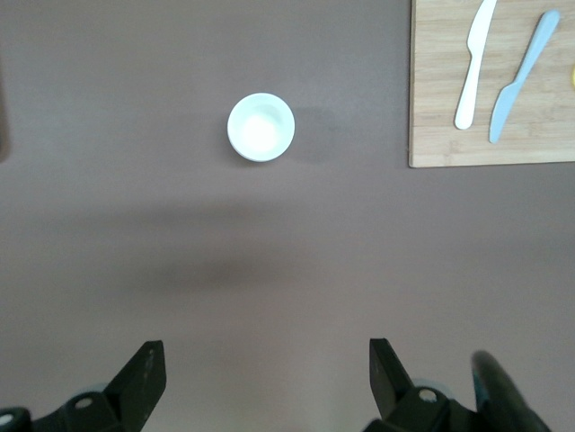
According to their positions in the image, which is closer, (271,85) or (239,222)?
(271,85)

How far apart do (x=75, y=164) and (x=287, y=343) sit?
0.405m

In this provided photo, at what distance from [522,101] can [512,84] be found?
1.07 inches

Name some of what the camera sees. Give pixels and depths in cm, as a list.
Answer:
- wooden cutting board (440, 107): 46.3 cm

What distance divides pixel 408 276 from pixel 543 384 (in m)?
0.301

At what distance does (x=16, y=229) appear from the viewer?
50.0 cm

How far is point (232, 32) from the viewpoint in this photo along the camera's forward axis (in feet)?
1.495

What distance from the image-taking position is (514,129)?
468mm

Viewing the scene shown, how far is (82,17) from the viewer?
1.472ft

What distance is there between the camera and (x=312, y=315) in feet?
1.747

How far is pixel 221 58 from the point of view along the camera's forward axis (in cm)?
46.1

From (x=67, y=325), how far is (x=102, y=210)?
19.3 centimetres

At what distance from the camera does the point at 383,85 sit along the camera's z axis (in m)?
0.471

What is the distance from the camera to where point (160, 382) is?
0.143m

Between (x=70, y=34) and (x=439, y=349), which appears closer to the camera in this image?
(x=70, y=34)

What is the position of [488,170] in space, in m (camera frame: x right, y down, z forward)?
(0.285, -0.067, 0.494)

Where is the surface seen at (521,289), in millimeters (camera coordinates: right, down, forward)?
(357, 111, 530)

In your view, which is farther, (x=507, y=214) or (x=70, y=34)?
(x=507, y=214)
